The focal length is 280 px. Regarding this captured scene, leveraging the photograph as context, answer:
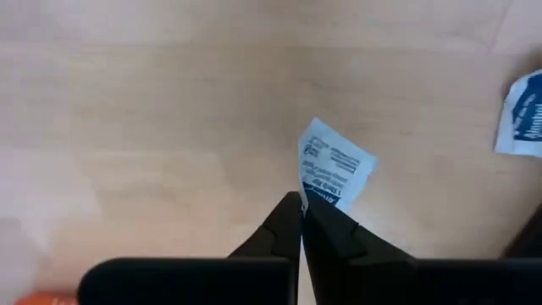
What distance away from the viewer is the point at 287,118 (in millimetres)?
116

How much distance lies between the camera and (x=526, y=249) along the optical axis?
150mm

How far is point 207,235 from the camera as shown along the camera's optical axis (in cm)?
15.8

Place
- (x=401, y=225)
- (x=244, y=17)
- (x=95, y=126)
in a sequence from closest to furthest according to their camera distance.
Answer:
(x=244, y=17) < (x=95, y=126) < (x=401, y=225)

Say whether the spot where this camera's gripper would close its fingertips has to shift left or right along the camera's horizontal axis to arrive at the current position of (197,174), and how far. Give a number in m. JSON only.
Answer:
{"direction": "left", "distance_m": 0.047}

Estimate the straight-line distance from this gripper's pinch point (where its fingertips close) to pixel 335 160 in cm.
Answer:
2.5

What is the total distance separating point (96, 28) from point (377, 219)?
154 mm

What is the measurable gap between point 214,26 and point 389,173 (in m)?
0.100

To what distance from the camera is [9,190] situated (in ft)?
0.458

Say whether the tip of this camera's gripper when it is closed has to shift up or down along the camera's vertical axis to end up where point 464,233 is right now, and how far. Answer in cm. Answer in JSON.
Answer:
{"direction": "down", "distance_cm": 2.7}

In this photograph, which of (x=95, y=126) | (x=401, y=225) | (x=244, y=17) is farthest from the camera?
(x=401, y=225)

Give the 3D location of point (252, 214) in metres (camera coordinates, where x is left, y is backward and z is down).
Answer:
(0.010, -0.149, 0.033)

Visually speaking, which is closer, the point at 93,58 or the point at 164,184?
the point at 93,58

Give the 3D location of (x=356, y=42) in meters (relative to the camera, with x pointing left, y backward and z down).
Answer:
(-0.030, -0.099, -0.040)

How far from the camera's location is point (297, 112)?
115mm

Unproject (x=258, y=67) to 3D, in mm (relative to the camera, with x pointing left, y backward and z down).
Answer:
(5, -104, -33)

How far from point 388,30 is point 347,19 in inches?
0.60

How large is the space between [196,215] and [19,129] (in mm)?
88

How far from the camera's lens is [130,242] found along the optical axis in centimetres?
16.3

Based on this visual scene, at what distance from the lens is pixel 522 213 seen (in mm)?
146

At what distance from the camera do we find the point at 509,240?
0.521 feet

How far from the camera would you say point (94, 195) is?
142 mm

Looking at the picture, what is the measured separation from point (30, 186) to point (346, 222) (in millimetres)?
156

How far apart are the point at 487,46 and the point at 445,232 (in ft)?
0.339

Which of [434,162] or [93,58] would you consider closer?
[93,58]

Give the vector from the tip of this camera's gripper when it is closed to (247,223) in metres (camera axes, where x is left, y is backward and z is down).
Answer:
(0.024, -0.043, 0.020)

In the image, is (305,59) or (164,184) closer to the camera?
(305,59)
